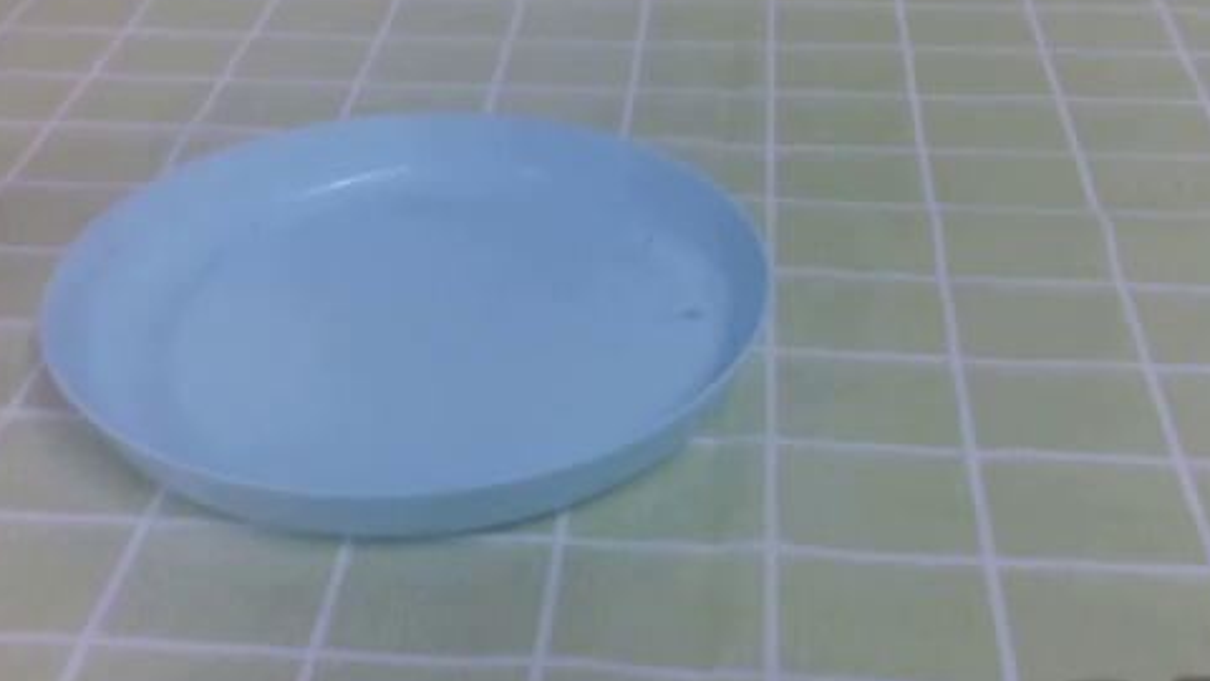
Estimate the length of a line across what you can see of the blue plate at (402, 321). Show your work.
Actual size ≈ 19.0 cm
Edge pixels: (41, 342), (766, 309)
Apparent size = sqrt((766 - 41)^2 + (342 - 309)^2) = 726 px
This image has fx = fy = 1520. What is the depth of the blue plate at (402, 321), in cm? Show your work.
Depth = focal length * actual size / apparent size = 1520 * 19.0 / 726 = 39.8 cm
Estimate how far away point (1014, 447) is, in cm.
38.6
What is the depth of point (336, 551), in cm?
35.8
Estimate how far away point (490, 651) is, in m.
0.331
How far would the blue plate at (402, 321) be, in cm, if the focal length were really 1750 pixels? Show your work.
Depth = focal length * actual size / apparent size = 1750 * 19.0 / 726 = 45.8 cm
